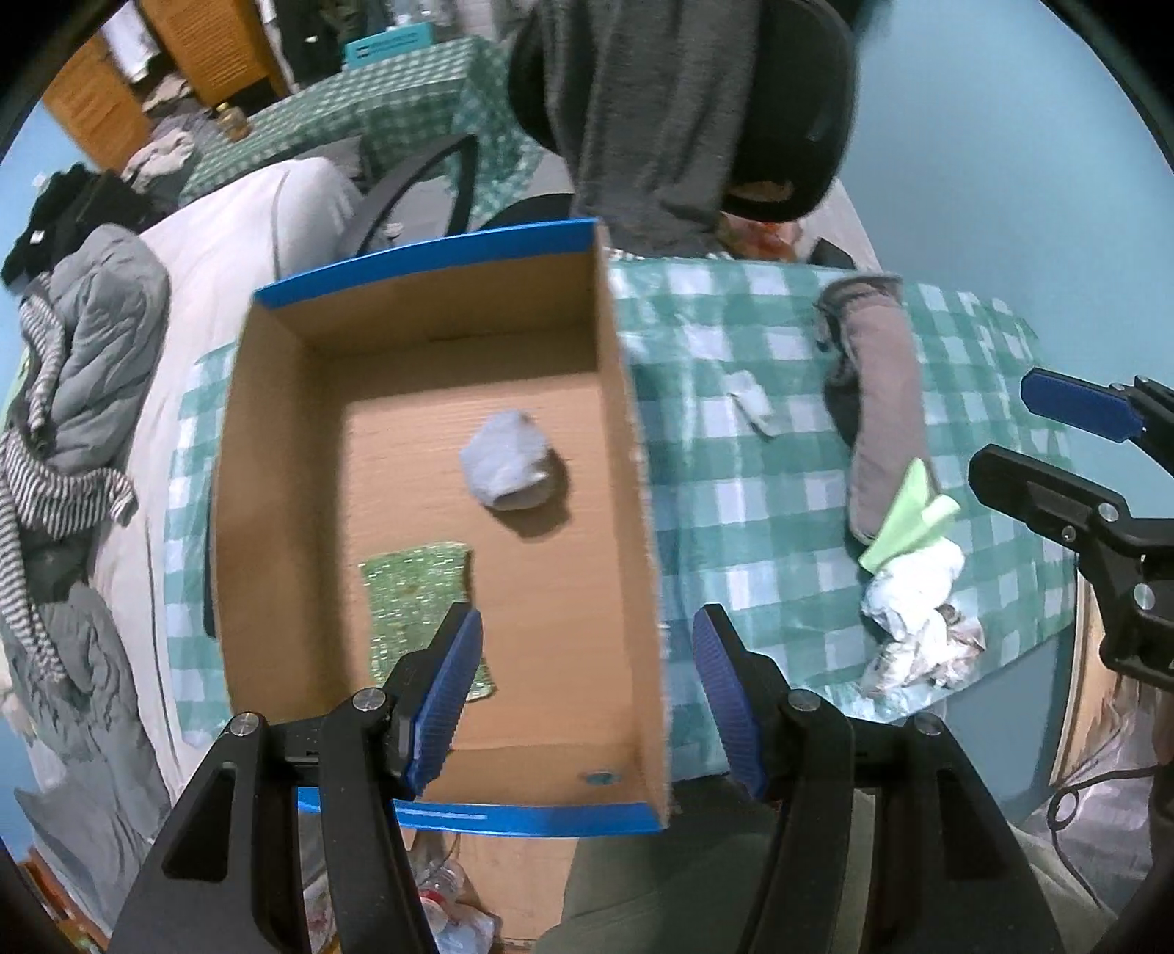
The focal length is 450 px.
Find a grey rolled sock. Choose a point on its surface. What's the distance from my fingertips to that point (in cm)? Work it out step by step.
Where the fingertips would meet: pixel (583, 611), depth ≈ 13.1 cm
Grey rolled sock: pixel (511, 470), depth ≈ 25.1 cm
Ahead = object depth − fingertip depth = 25.1 − 13.1 = 12.0 cm
Right of the fingertips ≈ -4.1 cm
Down from the fingertips ≈ -4.8 cm
Distance = √(ahead² + right² + down²) = √(12.0² + (-4.1)² + (-4.8)²) = 13.6 cm
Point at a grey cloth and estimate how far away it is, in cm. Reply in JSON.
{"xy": [881, 412], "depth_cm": 24.1}
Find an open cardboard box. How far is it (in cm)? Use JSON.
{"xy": [441, 331], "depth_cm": 29.7}
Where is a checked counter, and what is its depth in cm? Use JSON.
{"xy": [734, 441], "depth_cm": 30.2}
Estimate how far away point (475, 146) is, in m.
0.498
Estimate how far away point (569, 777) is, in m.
0.217
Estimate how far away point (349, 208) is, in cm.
85.0
